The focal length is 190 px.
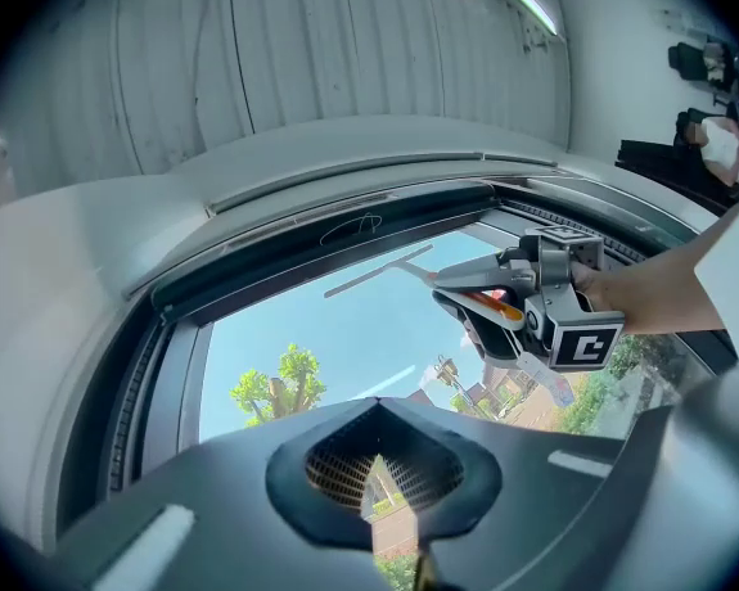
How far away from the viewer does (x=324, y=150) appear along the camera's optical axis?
0.837 m

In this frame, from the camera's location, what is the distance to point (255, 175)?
0.738 m

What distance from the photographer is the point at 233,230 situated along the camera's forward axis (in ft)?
0.747

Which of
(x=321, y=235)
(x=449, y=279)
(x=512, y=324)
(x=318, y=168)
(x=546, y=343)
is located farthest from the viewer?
(x=318, y=168)

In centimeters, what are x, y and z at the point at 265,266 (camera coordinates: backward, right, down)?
(-27.8, -16.0, -4.5)

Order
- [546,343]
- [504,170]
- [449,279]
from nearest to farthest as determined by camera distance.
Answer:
[546,343], [449,279], [504,170]

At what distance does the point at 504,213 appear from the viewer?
0.411 m

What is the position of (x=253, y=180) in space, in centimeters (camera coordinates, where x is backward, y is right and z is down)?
(-73.8, -52.3, -52.3)

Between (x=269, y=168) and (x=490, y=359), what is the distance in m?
1.054

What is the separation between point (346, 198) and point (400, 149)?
99.4cm

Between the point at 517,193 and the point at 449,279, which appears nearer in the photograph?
the point at 449,279

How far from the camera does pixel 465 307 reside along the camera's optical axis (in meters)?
0.196

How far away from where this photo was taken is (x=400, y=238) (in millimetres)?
356

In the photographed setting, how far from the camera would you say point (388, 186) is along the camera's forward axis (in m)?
0.287

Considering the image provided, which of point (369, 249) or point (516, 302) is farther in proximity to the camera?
point (369, 249)

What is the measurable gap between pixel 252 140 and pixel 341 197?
3.116 feet

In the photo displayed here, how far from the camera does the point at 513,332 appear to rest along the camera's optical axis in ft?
0.505

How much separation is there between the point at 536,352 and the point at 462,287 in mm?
96

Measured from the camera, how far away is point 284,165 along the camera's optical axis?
779mm

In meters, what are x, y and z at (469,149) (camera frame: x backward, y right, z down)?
(-1.111, 0.706, -1.058)

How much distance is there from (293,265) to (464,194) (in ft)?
1.349

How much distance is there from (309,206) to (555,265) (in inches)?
11.60
